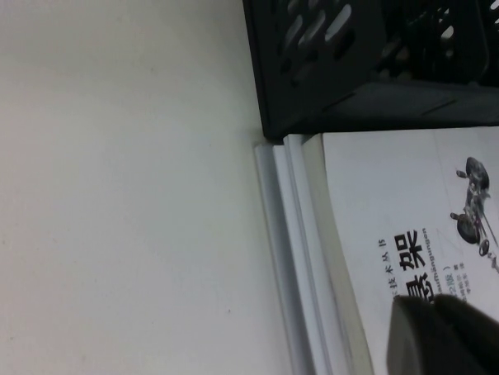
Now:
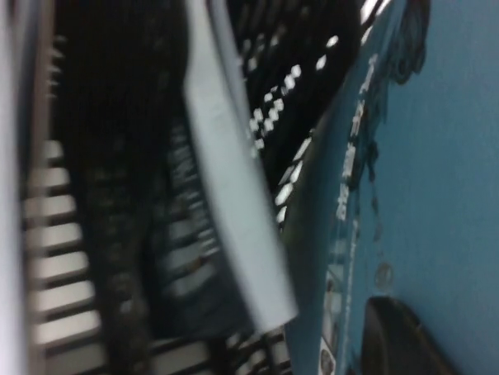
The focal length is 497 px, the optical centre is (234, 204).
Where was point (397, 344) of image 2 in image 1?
on the gripper
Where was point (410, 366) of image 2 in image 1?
on the gripper
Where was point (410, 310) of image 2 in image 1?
on the gripper
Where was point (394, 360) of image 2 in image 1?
on the gripper
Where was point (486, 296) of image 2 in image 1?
moved
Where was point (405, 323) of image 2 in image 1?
on the gripper
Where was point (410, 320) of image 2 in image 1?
on the gripper
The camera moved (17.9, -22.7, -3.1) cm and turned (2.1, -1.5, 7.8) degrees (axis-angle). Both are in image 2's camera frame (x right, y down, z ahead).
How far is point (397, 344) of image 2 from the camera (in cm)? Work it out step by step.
Match in image 1: it moves with the camera, so can't triangulate
Depth ≈ 8.6 cm
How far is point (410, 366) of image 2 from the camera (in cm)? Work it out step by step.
Match in image 1: it moves with the camera, so can't triangulate
Depth ≈ 7.9 cm
